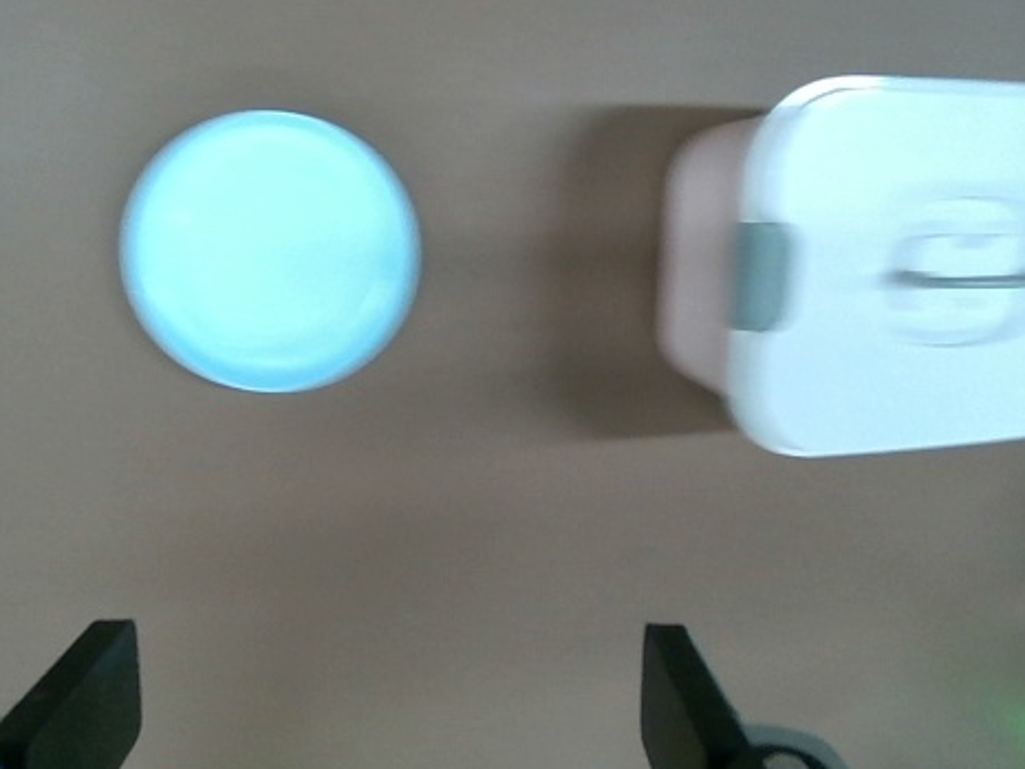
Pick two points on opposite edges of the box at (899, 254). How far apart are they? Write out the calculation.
Actual span: about 24.1 cm
Opposite edges: (899, 78), (899, 450)
Span in pixels = 450 - 78 = 372 px
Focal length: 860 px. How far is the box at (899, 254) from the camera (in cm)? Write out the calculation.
Distance = focal length * actual span / span in pixels = 860 * 24.1 / 372 = 55.7 cm
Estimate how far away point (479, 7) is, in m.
0.59
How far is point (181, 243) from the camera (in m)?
0.56
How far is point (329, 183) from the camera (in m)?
0.57
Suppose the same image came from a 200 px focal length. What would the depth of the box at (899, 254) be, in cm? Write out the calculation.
Distance = focal length * actual span / span in pixels = 200 * 24.1 / 372 = 13.0 cm
